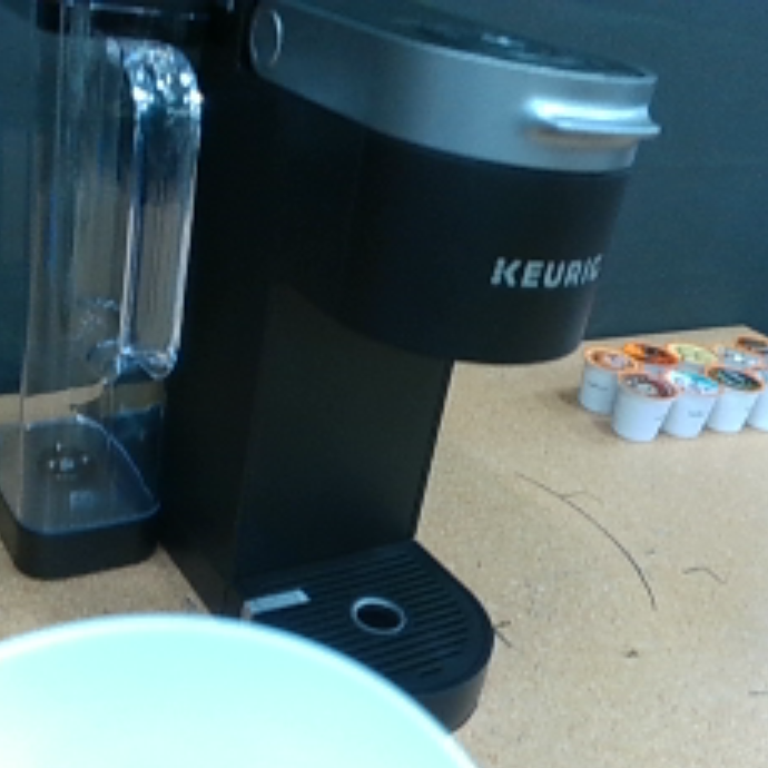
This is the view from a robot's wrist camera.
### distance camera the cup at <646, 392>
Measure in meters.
0.813

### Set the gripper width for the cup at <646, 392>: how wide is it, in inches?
1.6

